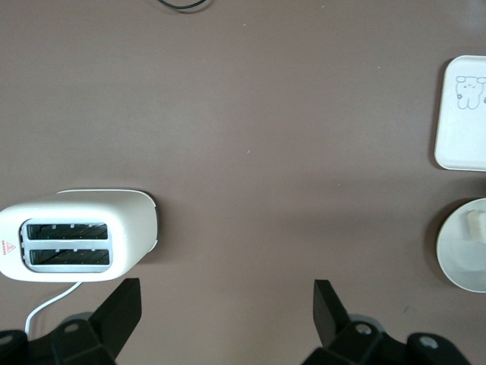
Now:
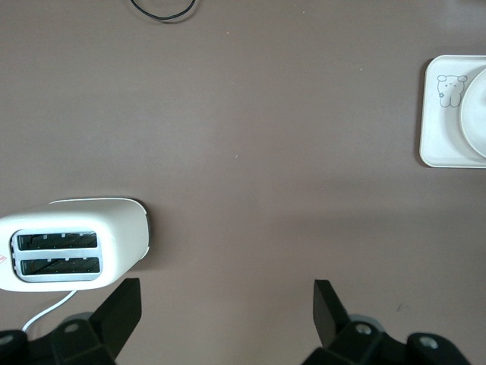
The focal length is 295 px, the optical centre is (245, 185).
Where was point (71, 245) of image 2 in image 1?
[81, 236]
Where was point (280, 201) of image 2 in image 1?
[291, 198]
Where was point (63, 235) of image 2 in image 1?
[72, 225]
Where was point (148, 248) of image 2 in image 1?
[156, 241]
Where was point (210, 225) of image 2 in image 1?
[219, 220]
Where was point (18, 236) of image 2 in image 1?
[28, 226]
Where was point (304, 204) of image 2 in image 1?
[315, 202]
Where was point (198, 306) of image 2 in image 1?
[204, 301]
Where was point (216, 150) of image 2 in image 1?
[228, 144]
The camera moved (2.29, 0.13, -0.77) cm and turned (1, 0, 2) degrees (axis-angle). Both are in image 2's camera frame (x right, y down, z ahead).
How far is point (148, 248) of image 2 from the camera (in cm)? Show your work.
Same point in image 1: (156, 241)
Lens distortion: small
With the camera's turn undone = (156, 241) rotated by (-1, 0, -2) degrees = (158, 249)
Parallax in x = 158 - 148 = 10 px
Pixels from centre = 158 - 245 = -87 px
Depth = (focal length * move right - pixels from centre * move ahead) / parallax = (295 * 2.29 - (-87) * (-0.77)) / 10 = (675.55 - 66.99) / 10 = 608.56 / 10 = 60.9 cm
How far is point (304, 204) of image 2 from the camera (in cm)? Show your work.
Same point in image 1: (315, 202)
Lens distortion: small
With the camera's turn undone = (315, 202) rotated by (-1, 0, -2) degrees = (316, 205)
Parallax in x = 316 - 304 = 12 px
Pixels from centre = 316 - 245 = 71 px
Depth = (focal length * move right - pixels from centre * move ahead) / parallax = (295 * 2.29 - 71 * (-0.77)) / 12 = (675.55 - (-54.67)) / 12 = 730.22 / 12 = 60.9 cm
